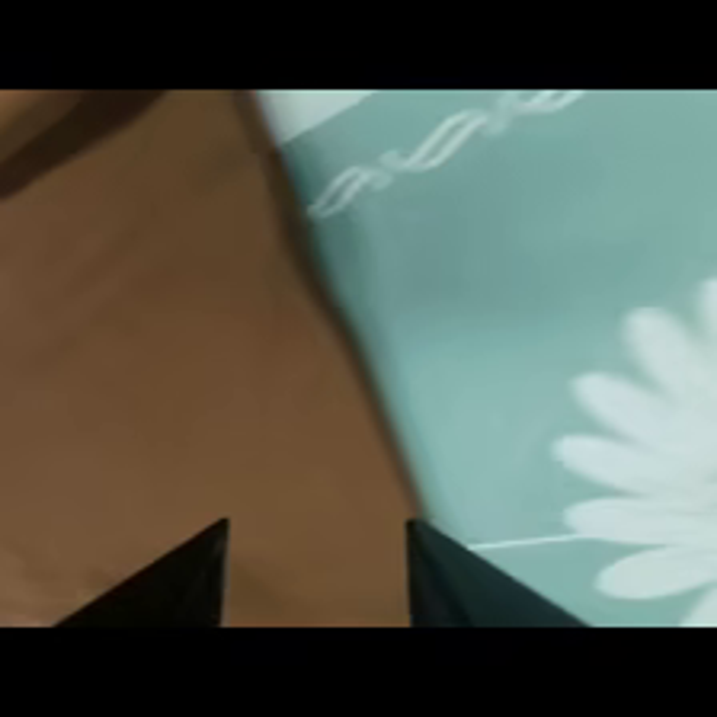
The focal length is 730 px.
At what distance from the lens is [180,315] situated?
0.278 m

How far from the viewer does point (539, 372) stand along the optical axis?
0.706 feet

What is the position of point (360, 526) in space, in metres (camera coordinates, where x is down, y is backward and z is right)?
(0.048, -0.273, 0.018)

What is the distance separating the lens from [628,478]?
0.701 ft

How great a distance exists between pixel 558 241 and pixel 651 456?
66 millimetres

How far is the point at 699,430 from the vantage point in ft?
0.652

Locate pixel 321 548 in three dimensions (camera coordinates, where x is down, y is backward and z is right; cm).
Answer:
(5.9, -28.7, 0.4)

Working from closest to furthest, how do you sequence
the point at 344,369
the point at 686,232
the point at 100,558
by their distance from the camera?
the point at 686,232 < the point at 344,369 < the point at 100,558

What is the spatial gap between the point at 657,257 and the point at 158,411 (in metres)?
0.196

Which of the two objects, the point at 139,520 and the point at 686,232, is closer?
the point at 686,232

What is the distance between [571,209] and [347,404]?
0.098 meters

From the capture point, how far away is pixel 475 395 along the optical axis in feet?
0.749

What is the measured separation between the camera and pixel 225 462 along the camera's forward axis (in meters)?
0.296

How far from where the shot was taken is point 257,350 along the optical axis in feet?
0.872

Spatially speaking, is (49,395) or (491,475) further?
(49,395)

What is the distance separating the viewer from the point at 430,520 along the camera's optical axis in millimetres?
255

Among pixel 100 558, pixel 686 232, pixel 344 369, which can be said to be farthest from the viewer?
pixel 100 558

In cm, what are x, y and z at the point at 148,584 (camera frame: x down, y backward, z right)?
(3.7, -14.7, -3.3)

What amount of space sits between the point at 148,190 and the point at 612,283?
0.160 meters

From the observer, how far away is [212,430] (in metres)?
0.293

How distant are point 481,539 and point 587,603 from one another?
38mm

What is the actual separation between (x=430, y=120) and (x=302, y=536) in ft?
0.530

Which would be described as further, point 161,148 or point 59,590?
point 59,590
